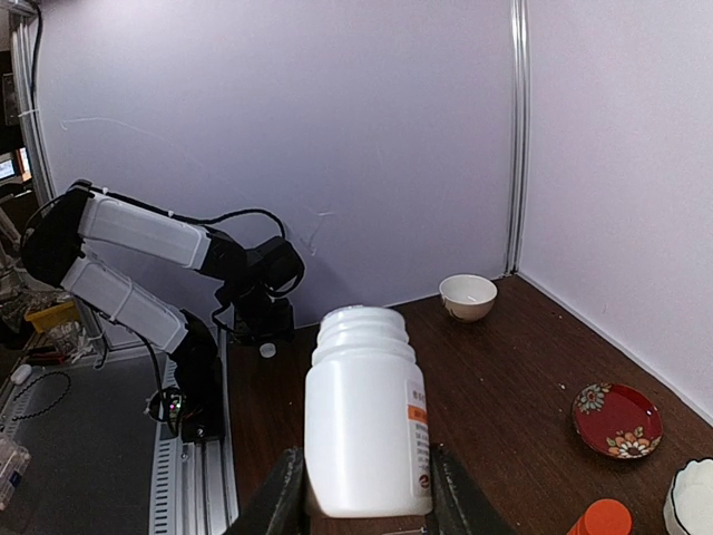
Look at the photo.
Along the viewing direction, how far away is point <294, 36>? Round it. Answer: Roughly 59cm.
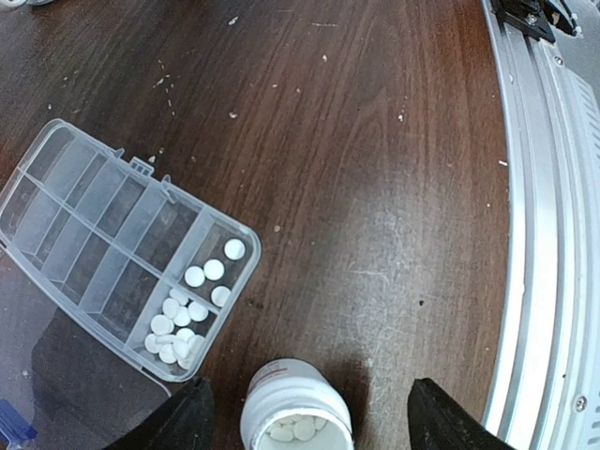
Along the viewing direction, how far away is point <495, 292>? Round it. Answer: Roughly 14cm.
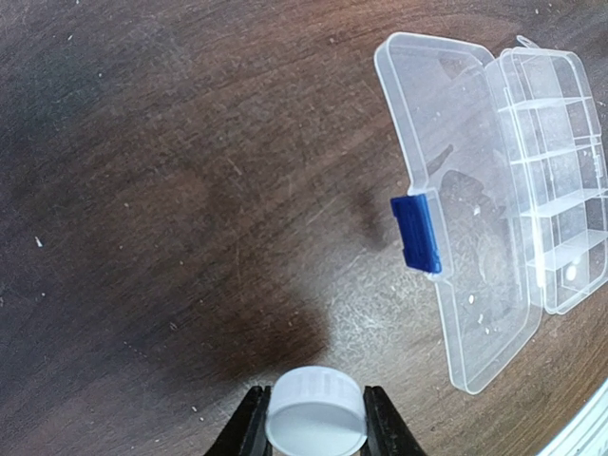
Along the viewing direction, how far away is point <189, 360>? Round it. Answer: Roughly 11cm.
